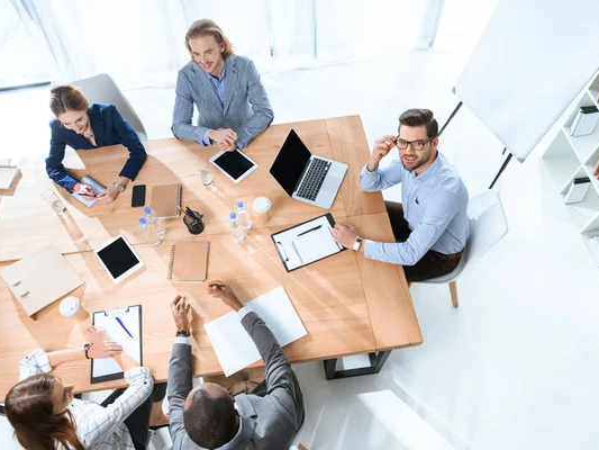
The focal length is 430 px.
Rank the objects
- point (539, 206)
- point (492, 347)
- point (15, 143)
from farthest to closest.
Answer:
point (15, 143) > point (539, 206) > point (492, 347)

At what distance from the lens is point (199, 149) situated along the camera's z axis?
2326mm

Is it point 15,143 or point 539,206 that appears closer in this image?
point 539,206

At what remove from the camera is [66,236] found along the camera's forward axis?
6.72 ft

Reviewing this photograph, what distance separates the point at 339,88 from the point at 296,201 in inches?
80.2

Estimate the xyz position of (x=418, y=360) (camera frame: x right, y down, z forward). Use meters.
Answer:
(0.67, 0.77, 2.41)

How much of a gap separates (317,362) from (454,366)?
2.52 ft

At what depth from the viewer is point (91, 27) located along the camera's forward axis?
3414 millimetres

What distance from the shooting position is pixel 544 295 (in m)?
2.58

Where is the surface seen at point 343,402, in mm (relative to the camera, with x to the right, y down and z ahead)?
(236, 956, 2299)

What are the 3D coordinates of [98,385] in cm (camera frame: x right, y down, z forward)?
(-80, 64, 168)

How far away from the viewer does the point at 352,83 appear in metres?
3.79

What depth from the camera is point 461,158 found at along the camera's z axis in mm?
3215

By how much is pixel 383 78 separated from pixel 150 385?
3.17m

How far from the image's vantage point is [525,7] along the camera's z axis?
237 cm

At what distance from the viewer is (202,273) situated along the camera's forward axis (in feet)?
6.16

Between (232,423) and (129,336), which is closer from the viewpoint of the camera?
(232,423)

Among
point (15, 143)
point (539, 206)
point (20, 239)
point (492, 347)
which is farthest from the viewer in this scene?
point (15, 143)

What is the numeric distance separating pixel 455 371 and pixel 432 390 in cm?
18

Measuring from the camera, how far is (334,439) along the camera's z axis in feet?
7.23

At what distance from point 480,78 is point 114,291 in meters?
2.43

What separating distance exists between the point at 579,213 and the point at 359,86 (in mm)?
1990

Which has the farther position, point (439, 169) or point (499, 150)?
point (499, 150)
